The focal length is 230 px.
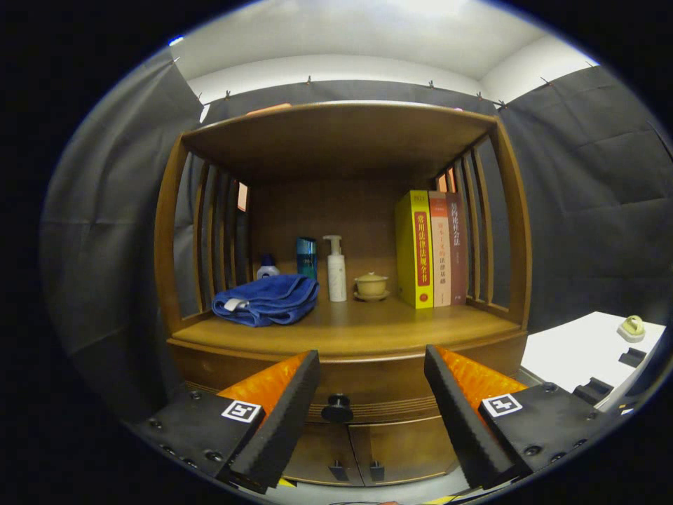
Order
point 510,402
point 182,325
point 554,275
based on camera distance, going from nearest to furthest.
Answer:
1. point 510,402
2. point 182,325
3. point 554,275

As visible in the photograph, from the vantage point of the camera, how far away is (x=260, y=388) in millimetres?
90

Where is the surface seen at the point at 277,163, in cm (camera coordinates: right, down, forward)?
(-14.1, -23.2, 47.6)

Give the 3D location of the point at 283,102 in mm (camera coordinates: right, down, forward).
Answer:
(-328, -923, 961)

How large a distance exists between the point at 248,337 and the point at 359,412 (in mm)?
201

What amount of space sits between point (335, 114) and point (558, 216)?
4.356 feet

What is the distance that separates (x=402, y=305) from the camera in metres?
0.463

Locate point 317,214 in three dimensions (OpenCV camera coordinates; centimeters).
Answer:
(-5.4, -11.8, 61.3)

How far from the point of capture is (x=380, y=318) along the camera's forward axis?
1.254ft

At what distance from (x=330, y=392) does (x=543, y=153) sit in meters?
1.656

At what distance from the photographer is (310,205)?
616 mm

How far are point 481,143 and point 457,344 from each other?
40.7 centimetres

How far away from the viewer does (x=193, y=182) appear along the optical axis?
3.024 feet

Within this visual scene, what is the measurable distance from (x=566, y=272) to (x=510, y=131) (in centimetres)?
103.5

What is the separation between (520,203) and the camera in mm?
238

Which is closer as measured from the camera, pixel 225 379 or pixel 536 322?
pixel 225 379

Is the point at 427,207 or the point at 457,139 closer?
the point at 457,139

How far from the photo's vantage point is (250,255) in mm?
610

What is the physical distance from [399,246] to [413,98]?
42.91 inches

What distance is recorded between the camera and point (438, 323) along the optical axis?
318 millimetres

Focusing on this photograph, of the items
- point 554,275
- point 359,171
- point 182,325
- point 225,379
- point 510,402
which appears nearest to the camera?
point 510,402

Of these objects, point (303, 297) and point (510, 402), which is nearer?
point (510, 402)

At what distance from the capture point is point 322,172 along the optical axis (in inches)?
21.65
